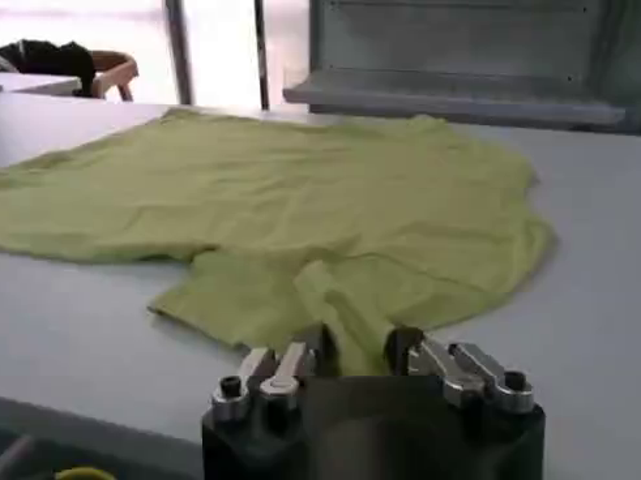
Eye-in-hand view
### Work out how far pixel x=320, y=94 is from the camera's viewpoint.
The depth is 122 centimeters.

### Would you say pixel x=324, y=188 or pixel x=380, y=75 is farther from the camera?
Pixel x=380, y=75 lies farther out.

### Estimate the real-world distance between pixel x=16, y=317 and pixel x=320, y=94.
Somewhere around 108 centimeters.

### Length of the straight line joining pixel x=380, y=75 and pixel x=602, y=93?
I'd say 67 centimeters.

